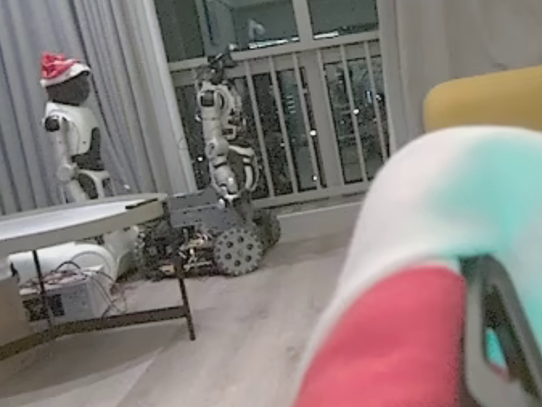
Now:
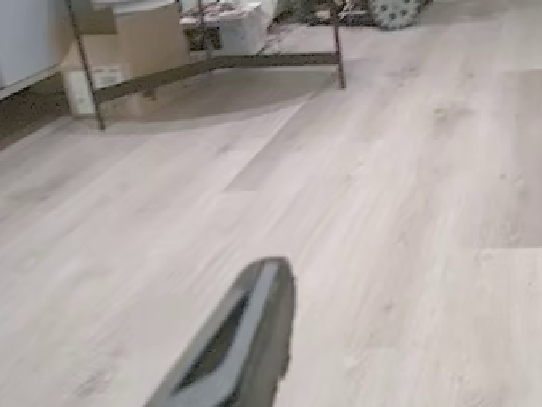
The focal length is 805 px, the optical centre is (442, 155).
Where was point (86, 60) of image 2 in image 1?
out of view
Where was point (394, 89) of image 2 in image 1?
[245, 333]
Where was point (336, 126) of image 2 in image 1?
[189, 377]
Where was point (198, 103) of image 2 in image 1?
[41, 374]
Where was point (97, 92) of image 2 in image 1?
out of view
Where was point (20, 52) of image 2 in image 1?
out of view
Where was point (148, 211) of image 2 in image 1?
out of view
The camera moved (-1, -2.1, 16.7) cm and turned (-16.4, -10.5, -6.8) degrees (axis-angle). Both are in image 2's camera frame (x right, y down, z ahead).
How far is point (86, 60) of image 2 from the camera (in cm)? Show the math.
Match in image 1: out of view, so can't triangulate
Depth by eye ≈ 222.8 cm
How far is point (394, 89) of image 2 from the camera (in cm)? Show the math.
Match in image 1: (245, 333)
Lens distortion: small
Without the rotation = (245, 333) rotated by (16.4, 10.5, 6.8) degrees = (394, 83)
Parallax in y = 83 − 89 = -6 px, too small to triangulate
Depth by eye ≈ 241.5 cm
